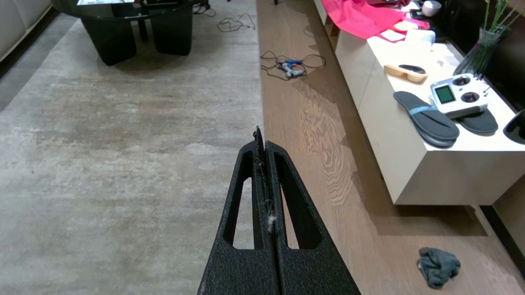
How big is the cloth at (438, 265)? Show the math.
Actual span ≈ 13.7 cm
Opposite edges: (436, 288), (440, 249)
Span in the image = sqrt((440 - 436)^2 + (288 - 249)^2) = 39 px
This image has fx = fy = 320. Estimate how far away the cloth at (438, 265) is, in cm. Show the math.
Depth = focal length * actual span / span in the image = 320 * 13.7 / 39 = 112.4 cm
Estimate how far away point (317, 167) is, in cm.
147.5
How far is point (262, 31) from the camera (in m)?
2.36
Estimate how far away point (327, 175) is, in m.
1.44
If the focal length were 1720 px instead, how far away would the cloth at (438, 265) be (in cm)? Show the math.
Depth = focal length * actual span / span in the image = 1720 * 13.7 / 39 = 604.2 cm
